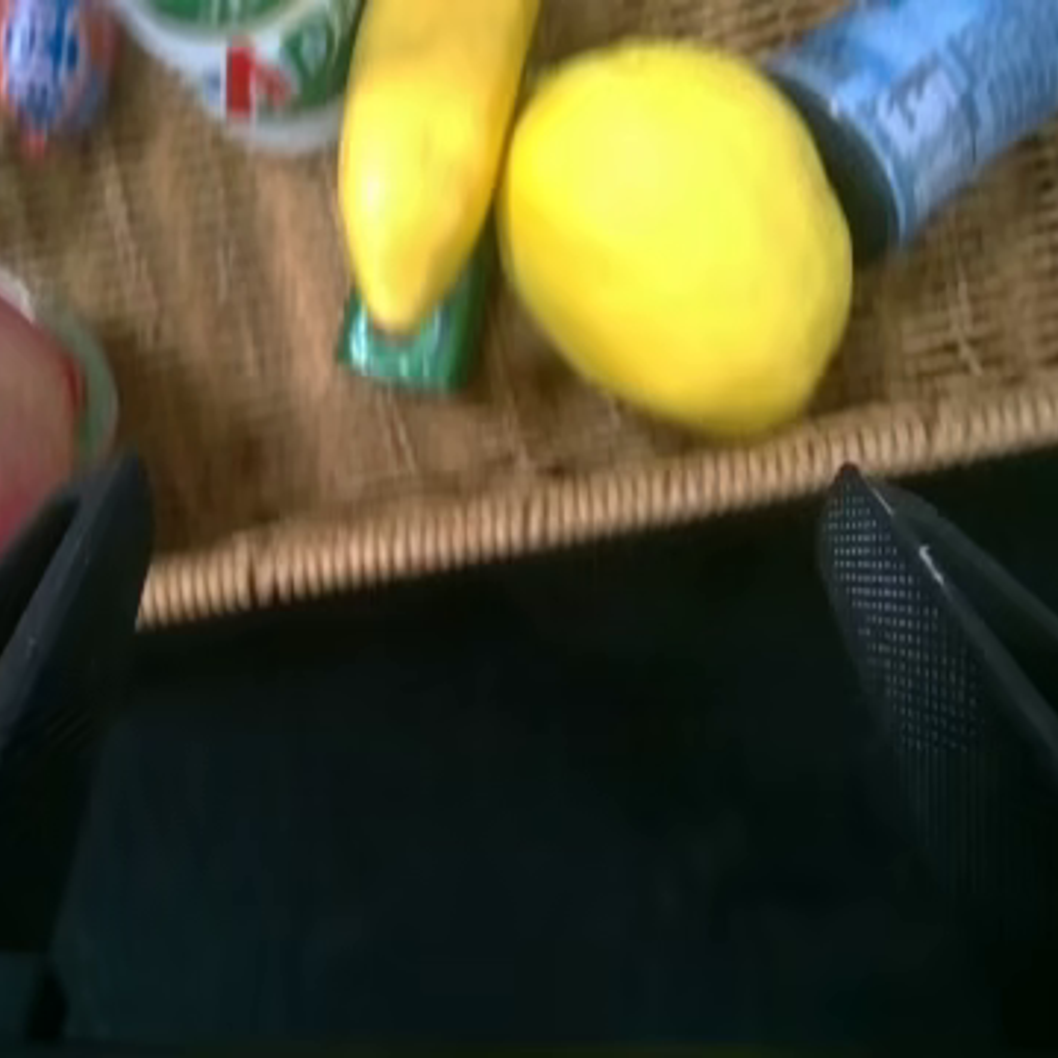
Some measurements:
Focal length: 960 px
Side to side, the width of the lemon at (671, 221) is about 7 centimetres.
